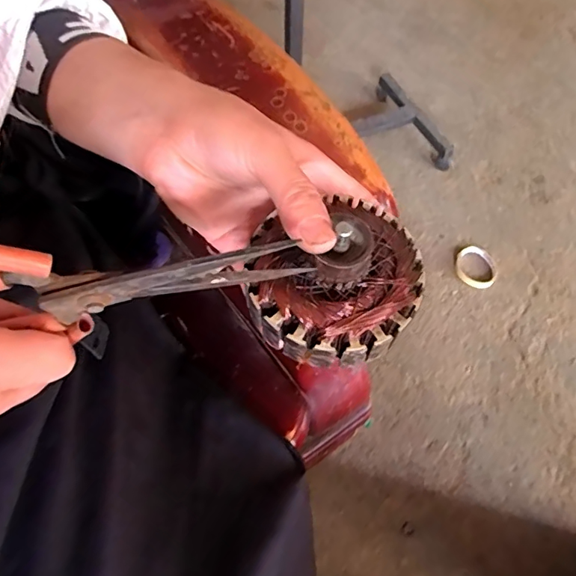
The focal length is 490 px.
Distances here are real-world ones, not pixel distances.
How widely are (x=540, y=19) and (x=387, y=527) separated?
1575mm

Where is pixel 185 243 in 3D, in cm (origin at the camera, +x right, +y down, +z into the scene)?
(-13.8, -6.0, 65.0)

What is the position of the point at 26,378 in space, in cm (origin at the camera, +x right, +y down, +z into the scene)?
(-11.0, 3.8, 20.5)

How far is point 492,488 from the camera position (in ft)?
2.41

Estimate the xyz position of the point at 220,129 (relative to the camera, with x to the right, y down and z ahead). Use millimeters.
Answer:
(-32, -74, 228)

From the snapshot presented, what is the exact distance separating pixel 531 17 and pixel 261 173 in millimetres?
1705

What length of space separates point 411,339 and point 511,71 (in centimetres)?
86.7

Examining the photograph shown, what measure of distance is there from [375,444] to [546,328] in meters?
0.40

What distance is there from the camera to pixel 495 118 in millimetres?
1178

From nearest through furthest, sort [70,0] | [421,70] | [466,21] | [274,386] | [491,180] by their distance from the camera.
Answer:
[70,0] < [274,386] < [491,180] < [421,70] < [466,21]

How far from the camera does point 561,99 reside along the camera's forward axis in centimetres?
121.6

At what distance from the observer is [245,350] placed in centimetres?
52.8

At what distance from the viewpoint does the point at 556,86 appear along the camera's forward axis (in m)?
1.23

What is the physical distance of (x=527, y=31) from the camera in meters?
1.45

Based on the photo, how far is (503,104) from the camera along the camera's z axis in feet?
3.91

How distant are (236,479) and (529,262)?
0.78 metres

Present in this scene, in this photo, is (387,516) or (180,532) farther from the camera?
(387,516)

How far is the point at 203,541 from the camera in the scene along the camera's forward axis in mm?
343

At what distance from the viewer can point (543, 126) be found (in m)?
1.19

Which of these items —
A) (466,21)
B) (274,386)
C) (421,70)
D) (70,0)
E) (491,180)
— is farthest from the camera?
(466,21)

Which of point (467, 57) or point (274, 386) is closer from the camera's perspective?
point (274, 386)

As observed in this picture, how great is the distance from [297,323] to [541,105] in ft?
4.19

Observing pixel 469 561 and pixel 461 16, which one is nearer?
pixel 469 561
